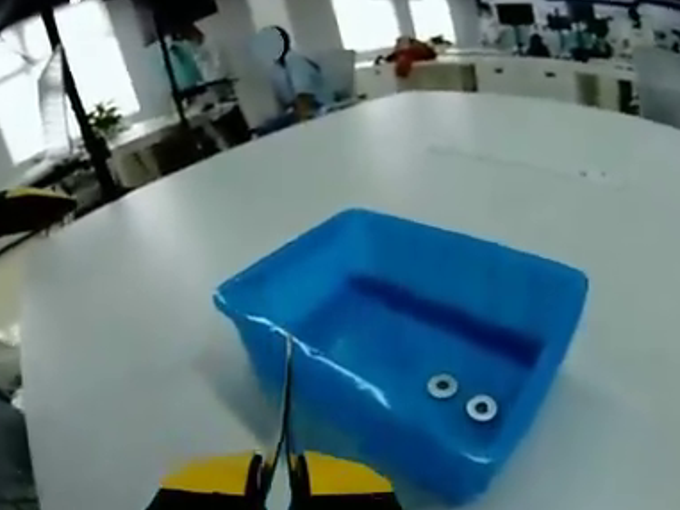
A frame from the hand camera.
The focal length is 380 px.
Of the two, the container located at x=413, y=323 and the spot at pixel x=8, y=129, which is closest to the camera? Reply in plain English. Of the container located at x=413, y=323 and the spot at pixel x=8, y=129, the lower depth value goes to the container located at x=413, y=323.
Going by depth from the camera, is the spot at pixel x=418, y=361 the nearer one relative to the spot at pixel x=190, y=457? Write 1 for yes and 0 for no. 0
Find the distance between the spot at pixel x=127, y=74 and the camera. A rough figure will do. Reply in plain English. The spot at pixel x=127, y=74 has a depth from the camera of 11 ft.
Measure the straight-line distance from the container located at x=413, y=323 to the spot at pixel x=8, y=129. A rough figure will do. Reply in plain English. The container located at x=413, y=323 and the spot at pixel x=8, y=129 sit about 14 ft from each other.
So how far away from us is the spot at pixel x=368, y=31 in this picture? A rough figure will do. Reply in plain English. From the viewpoint of this photo, the spot at pixel x=368, y=31 is 16 ft away.
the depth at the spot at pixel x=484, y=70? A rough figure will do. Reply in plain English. The estimated depth of the spot at pixel x=484, y=70 from the camera is 8 ft.
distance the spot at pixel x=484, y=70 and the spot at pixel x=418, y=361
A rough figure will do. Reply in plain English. The vector from the spot at pixel x=484, y=70 to the spot at pixel x=418, y=361 has a length of 9 ft.
